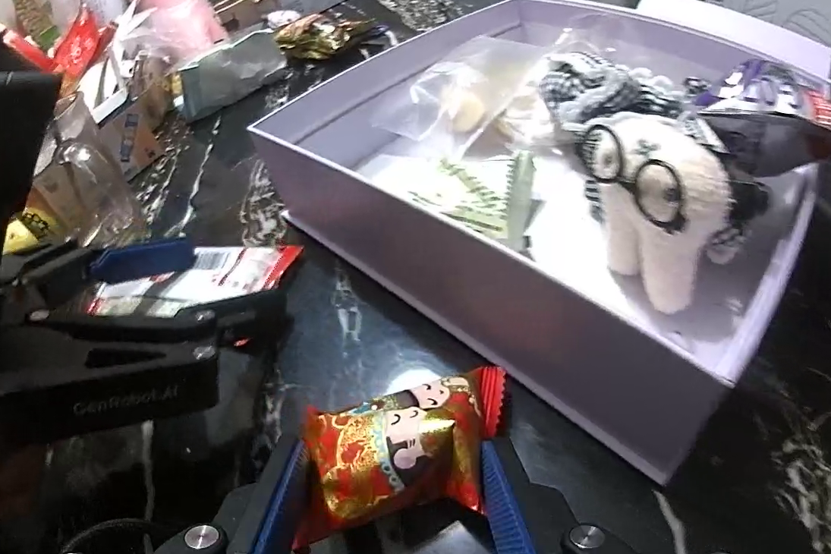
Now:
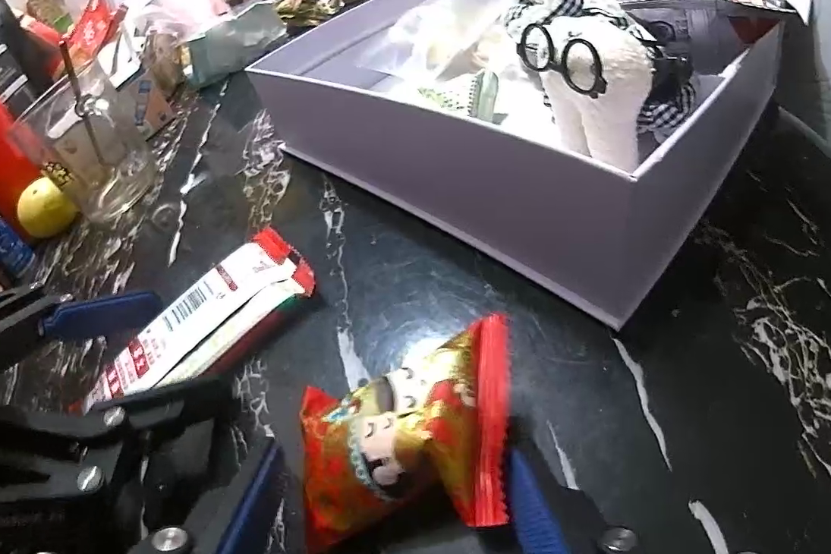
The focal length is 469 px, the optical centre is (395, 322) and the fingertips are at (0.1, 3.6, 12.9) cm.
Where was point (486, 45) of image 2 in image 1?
[515, 111]
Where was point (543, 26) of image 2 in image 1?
[609, 127]
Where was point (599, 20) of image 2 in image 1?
[673, 128]
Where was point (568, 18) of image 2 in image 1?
[634, 116]
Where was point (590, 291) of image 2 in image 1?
[640, 447]
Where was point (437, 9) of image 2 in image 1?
[465, 68]
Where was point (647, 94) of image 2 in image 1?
[719, 226]
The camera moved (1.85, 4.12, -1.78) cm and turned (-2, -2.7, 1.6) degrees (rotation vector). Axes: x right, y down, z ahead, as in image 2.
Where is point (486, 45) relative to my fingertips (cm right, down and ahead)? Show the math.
Same point in image 1: (515, 111)
Lens distortion: significant, but it mostly cancels in the depth
With the camera's turn undone = (515, 111) rotated by (2, 2.7, -1.6) degrees = (535, 84)
Parallax in x = 535 − 486 = 49 px
Pixels from centre = 535 − 395 = 140 px
Depth = (focal length × move right − pixels from centre × move ahead) ÷ parallax = (469 × 1.85 − 140 × (-1.78)) ÷ 49 = (867.65 − (-249.2)) ÷ 49 = 1116.85 ÷ 49 = 22.8 cm
Right of the camera ≈ 5.2 cm
Down from the camera ≈ -15.6 cm
From the fingertips = (right, down, depth) − fingertips = (5.2, -15.6, 22.8) − (0.1, 3.6, 12.9) = (5.1, -19.2, 9.9) cm
Would the fingertips close on that exact spot? no
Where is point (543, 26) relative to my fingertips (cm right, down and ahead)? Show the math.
Same point in image 1: (609, 127)
Lens distortion: significant, but it mostly cancels in the depth
With the camera's turn undone = (609, 127) rotated by (2, 2.7, -1.6) degrees = (634, 96)
Parallax in x = 634 − 543 = 91 px
Pixels from centre = 634 − 395 = 239 px
Depth = (focal length × move right − pixels from centre × move ahead) ÷ parallax = (469 × 1.85 − 239 × (-1.78)) ÷ 91 = (867.65 − (-425.42)) ÷ 91 = 1293.07 ÷ 91 = 14.2 cm
Right of the camera ≈ 5.5 cm
Down from the camera ≈ -10.9 cm
From the fingertips = (right, down, depth) − fingertips = (5.5, -10.9, 14.2) − (0.1, 3.6, 12.9) = (5.4, -14.5, 1.3) cm
Would the fingertips close on that exact spot? no
